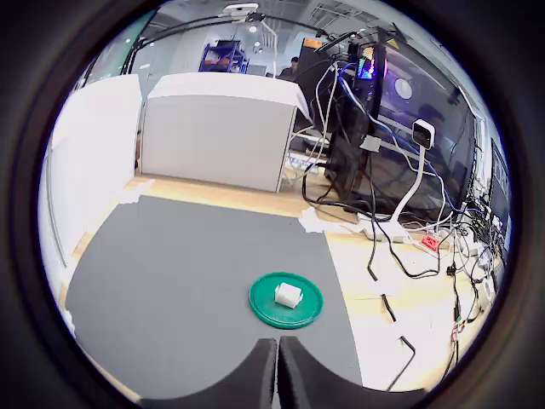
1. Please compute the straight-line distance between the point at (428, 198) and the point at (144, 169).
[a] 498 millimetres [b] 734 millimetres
b
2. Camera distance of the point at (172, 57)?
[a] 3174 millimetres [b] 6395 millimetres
a
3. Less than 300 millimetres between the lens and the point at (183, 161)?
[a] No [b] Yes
a
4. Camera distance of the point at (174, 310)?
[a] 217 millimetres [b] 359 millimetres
a
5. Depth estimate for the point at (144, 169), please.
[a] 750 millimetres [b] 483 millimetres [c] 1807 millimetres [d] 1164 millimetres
b
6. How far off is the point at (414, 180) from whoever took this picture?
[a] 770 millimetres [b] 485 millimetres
b
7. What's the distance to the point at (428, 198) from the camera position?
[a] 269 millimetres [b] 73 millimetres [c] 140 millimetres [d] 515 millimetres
d
